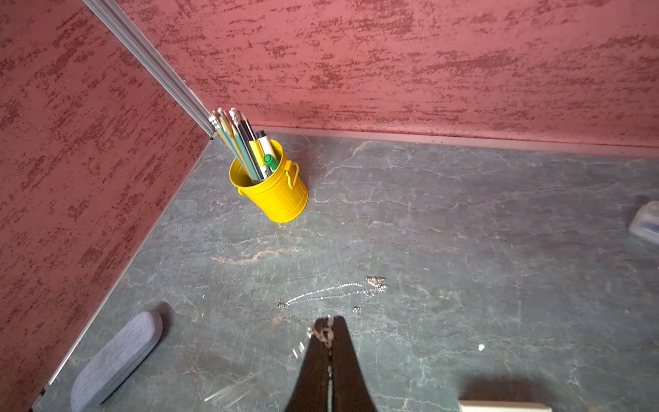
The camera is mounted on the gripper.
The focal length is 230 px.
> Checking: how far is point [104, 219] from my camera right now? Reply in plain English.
Somewhere near 526 mm.
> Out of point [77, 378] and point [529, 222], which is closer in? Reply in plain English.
Closer: point [529, 222]
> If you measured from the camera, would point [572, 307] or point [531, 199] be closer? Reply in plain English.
Point [572, 307] is in front.
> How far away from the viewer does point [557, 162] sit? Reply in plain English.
Close to 338 mm.
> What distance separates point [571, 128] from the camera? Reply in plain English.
342 mm from the camera.
